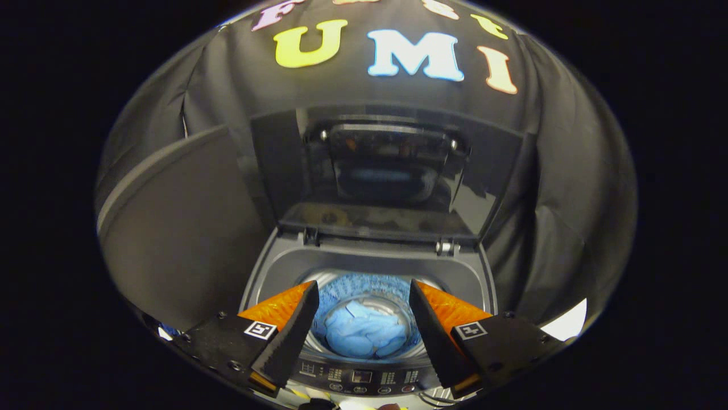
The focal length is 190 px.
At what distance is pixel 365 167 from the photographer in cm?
23.2

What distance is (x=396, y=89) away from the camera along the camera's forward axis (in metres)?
0.522

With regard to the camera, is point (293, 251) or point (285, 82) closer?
point (293, 251)

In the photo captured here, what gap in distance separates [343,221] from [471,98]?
685 mm

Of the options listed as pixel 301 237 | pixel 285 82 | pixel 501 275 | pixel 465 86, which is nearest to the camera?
pixel 301 237

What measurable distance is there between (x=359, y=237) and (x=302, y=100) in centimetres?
65.5

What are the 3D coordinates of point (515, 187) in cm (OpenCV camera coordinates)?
(70.1, -14.2, 67.4)

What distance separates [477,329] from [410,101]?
72.1 cm

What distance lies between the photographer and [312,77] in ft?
1.652

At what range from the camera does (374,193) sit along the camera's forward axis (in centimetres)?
26.1

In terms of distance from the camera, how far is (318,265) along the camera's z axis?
298 millimetres

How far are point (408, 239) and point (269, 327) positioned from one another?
0.269 meters

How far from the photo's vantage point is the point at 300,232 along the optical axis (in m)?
0.323

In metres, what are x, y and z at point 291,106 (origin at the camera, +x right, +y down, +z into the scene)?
(-0.307, -0.487, 0.581)

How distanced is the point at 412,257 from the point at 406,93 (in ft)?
2.050

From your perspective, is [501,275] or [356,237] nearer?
[356,237]

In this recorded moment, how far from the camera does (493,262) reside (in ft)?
2.580

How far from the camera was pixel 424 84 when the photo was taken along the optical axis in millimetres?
487

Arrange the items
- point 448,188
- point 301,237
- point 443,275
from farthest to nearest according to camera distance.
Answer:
point 301,237, point 443,275, point 448,188

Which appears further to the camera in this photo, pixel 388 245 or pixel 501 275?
pixel 501 275

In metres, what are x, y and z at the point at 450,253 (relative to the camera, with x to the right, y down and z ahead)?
(0.137, 0.078, 0.283)

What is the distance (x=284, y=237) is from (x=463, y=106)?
74.5 cm

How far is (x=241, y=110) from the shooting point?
533 millimetres
